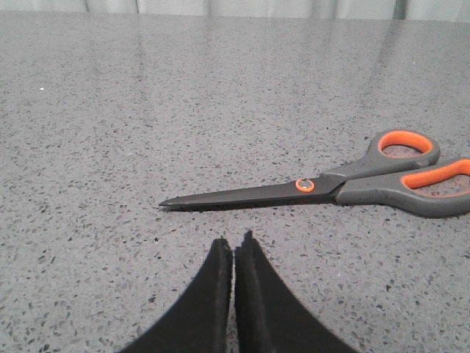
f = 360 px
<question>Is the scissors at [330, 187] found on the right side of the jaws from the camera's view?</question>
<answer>Yes.</answer>
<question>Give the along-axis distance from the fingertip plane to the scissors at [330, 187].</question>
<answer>9.1 centimetres.</answer>
